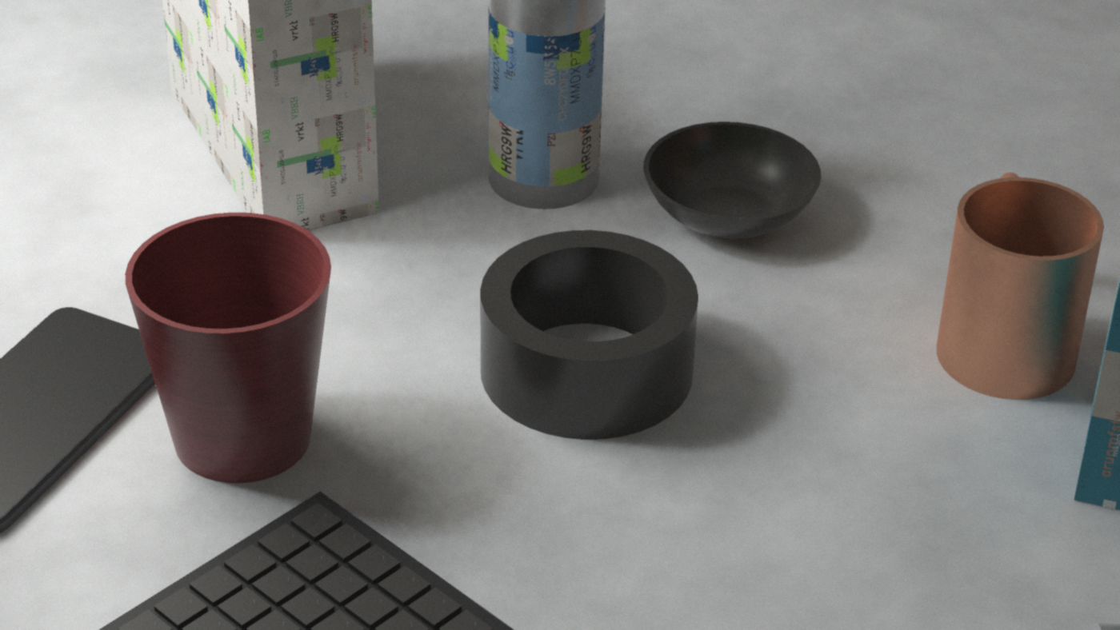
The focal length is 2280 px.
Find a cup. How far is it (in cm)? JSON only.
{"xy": [236, 374], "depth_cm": 100.0}
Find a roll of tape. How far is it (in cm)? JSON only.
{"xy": [587, 372], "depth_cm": 105.6}
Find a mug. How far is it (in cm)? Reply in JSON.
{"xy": [1016, 297], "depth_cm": 107.5}
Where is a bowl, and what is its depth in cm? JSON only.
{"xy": [731, 177], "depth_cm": 125.1}
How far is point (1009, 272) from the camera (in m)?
1.068
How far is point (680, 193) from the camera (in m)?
1.237
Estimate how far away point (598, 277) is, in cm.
113.5
